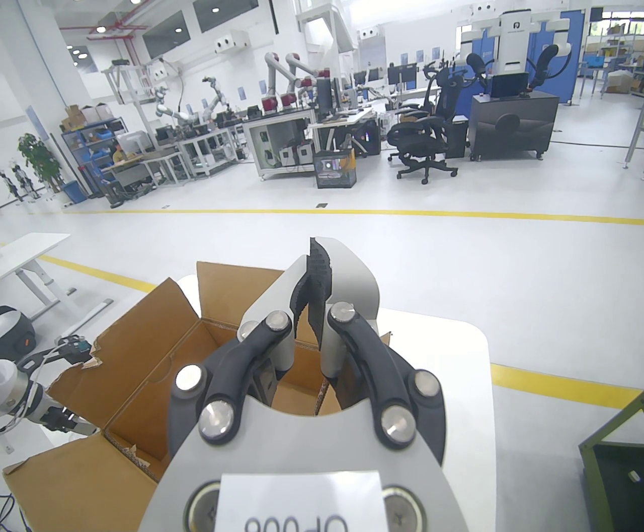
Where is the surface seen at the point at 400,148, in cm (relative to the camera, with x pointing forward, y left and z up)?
(272.6, -97.3, 124.1)

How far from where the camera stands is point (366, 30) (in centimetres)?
506.5

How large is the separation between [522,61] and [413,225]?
2485mm

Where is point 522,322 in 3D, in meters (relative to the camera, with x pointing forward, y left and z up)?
(1.130, -1.022, -0.324)

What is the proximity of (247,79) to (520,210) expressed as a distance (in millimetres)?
6347

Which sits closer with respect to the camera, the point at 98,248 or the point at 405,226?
the point at 405,226

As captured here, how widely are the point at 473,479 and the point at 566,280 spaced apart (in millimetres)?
1527

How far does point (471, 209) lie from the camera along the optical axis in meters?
2.042

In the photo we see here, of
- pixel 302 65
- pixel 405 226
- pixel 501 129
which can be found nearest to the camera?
pixel 405 226

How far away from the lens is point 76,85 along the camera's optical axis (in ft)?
14.552

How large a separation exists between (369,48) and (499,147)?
14.507ft

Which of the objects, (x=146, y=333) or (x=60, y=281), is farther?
(x=60, y=281)

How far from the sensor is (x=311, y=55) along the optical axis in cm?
540.2

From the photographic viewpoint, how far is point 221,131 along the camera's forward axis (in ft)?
15.312

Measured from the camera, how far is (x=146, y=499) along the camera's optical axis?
22.7 cm

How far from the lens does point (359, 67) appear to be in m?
5.454

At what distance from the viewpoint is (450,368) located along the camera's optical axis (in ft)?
1.530

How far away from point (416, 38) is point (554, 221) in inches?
208.52

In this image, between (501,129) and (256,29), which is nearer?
(501,129)

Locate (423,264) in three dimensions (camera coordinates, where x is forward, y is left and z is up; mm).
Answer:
(1612, -723, -52)

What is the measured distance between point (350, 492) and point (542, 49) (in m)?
4.172

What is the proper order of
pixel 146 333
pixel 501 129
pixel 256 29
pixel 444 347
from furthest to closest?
1. pixel 256 29
2. pixel 501 129
3. pixel 444 347
4. pixel 146 333

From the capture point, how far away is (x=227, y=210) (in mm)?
3009
